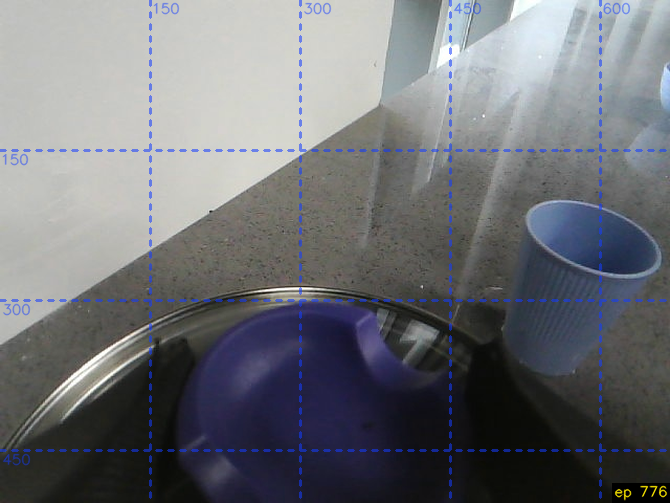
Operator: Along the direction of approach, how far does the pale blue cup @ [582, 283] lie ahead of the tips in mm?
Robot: about 191 mm
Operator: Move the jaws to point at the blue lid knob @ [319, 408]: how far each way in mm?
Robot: left by 3 mm and down by 6 mm
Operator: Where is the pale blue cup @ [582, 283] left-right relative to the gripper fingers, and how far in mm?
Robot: right by 156 mm
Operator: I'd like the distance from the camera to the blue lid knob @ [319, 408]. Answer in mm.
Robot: about 116 mm
